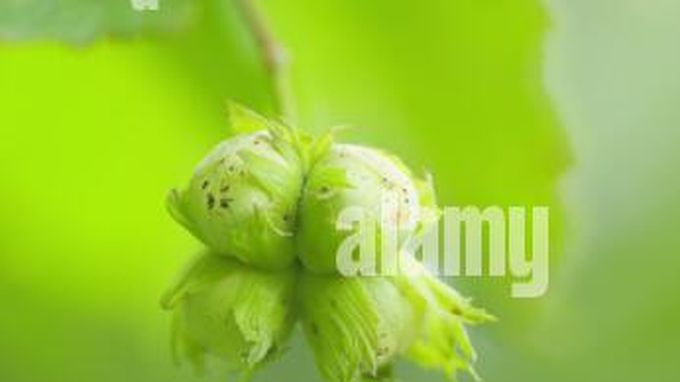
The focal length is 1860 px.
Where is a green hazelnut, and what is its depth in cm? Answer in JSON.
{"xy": [384, 327], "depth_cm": 25.6}
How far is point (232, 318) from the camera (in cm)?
25.3
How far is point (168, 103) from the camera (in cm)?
30.5
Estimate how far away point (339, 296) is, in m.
0.25
